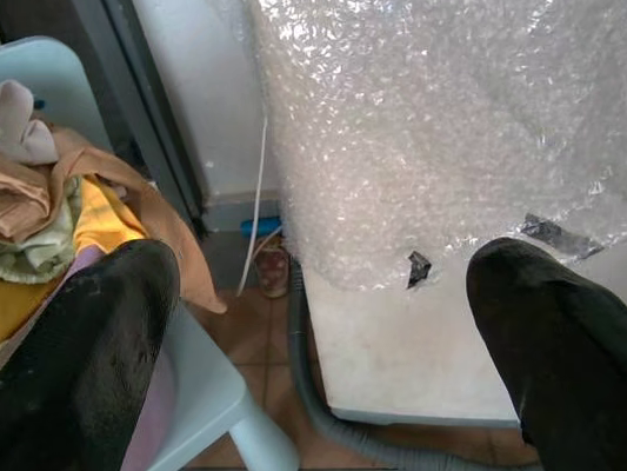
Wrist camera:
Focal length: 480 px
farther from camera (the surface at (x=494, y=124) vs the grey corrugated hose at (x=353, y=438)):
The grey corrugated hose at (x=353, y=438).
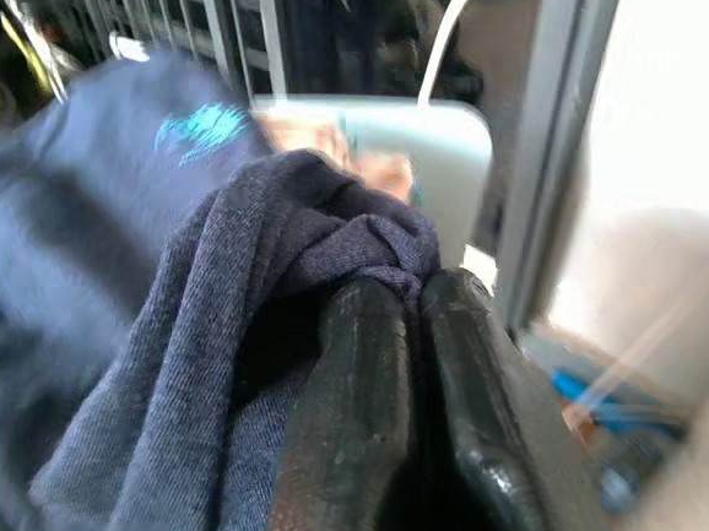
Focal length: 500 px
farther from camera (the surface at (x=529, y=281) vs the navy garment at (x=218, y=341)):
The surface at (x=529, y=281).
